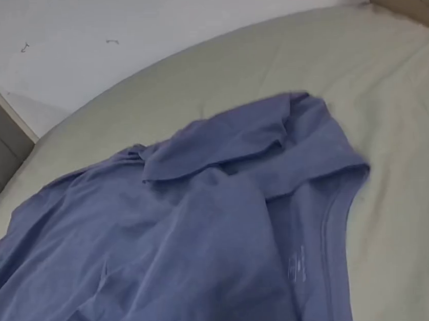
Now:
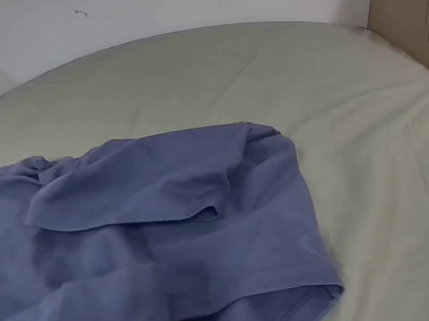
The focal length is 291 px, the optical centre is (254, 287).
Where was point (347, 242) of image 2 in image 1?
[370, 147]
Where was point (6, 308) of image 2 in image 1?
[136, 233]
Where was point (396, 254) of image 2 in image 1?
[406, 149]
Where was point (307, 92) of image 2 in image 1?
[327, 65]
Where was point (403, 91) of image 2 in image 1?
[404, 48]
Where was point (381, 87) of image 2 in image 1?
[385, 49]
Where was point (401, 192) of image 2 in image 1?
[405, 115]
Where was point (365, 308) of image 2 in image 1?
[388, 178]
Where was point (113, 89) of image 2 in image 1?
[171, 94]
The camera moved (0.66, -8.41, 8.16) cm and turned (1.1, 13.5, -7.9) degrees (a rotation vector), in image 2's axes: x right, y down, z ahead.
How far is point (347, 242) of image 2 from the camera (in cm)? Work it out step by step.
Match in image 1: (370, 147)
Lens distortion: too large to triangulate
Estimated depth ≈ 17.5 cm
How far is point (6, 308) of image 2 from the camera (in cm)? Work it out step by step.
Match in image 1: (136, 233)
Lens distortion: too large to triangulate
Estimated depth ≈ 15.9 cm
